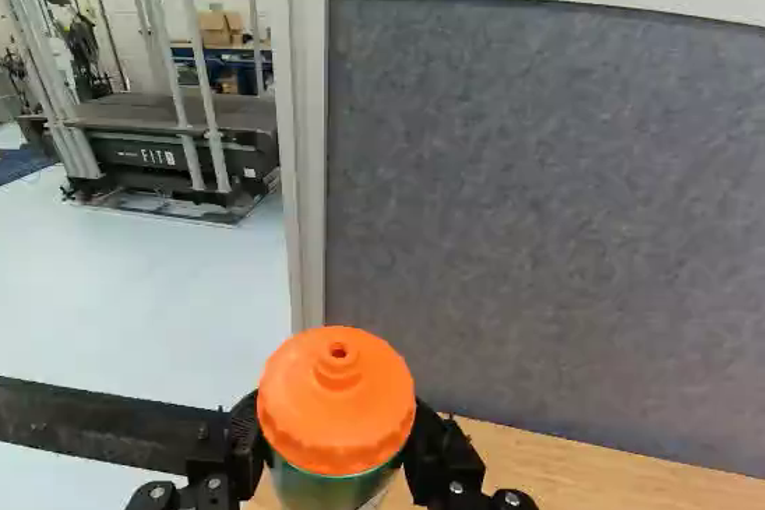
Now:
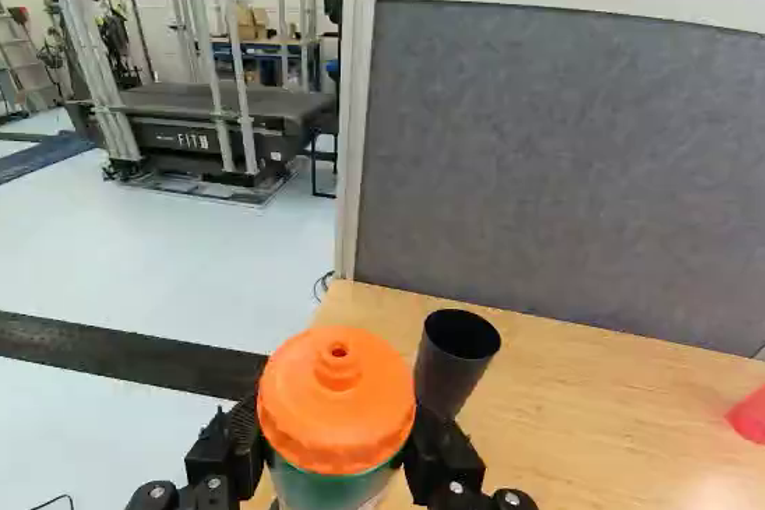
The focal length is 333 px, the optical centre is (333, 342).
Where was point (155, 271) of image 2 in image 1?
[112, 309]
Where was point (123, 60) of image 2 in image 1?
[92, 68]
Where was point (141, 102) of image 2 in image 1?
[100, 116]
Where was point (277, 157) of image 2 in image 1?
[250, 173]
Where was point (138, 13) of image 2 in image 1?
[108, 18]
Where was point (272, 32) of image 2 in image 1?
[248, 37]
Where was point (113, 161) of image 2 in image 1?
[72, 179]
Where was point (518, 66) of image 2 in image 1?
[583, 112]
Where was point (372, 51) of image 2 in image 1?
[328, 83]
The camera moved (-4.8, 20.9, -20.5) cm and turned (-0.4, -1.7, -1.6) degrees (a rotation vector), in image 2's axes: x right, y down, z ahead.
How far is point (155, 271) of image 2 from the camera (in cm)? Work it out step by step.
Match in image 1: (112, 309)
Lens distortion: small
With the camera's turn undone = (112, 309) rotated by (0.4, 1.7, 1.6) degrees = (127, 301)
Shift in y = 301 - 271 = 30 px
Pixels from centre = 301 - 342 = -41 px
Depth = (focal length * move down - pixels from centre * move ahead) / shift = (333 * 20.9 - (-41) * (-20.5)) / 30 = (6959.7 - 840.5) / 30 = 6119.2 / 30 = 204.0 cm
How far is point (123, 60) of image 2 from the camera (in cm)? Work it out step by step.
Match in image 1: (92, 68)
Lens distortion: too large to triangulate
Depth by eye ≈ 526.9 cm
